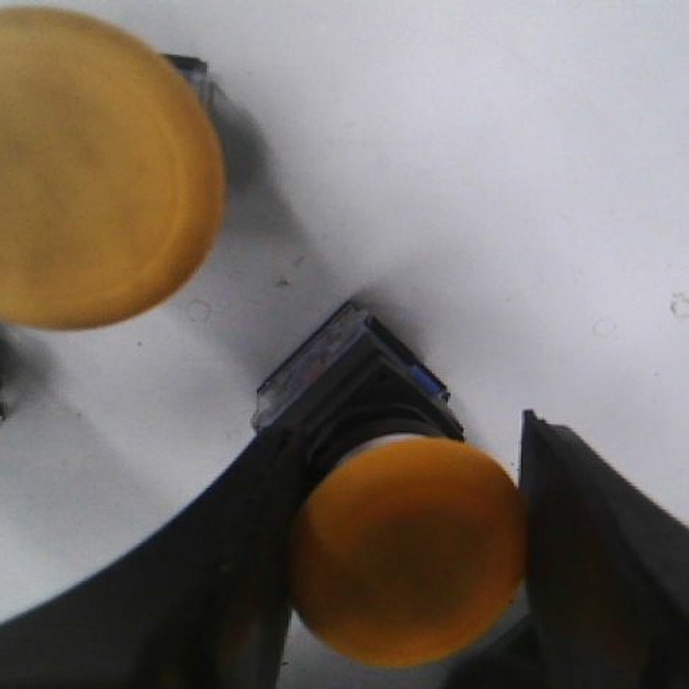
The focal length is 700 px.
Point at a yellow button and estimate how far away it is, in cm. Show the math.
Position in the image: (411, 537)
Opposite edges: (290, 551), (524, 551)
Size in the image = 524 - 290 = 234 px
Real size ≈ 3.6 cm
Distance = focal length × real size / size in the image = 700 × 3.6 / 234 = 10.8 cm
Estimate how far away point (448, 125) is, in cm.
16.7
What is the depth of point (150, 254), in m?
0.09
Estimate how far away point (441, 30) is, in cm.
16.1
